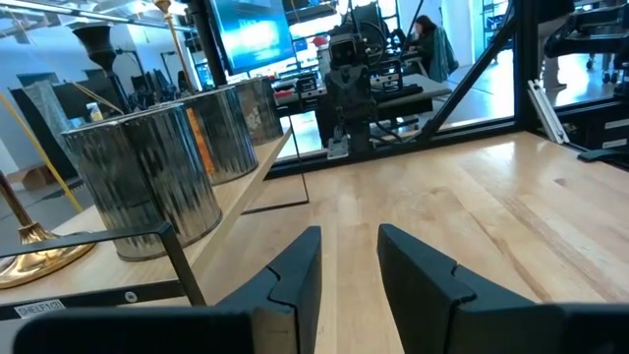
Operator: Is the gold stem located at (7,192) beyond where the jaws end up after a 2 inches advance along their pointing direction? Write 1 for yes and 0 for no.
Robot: 1
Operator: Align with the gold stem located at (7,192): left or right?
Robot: left
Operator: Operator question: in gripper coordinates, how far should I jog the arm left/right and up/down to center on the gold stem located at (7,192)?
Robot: 9.7 inches to the left and 1.4 inches down
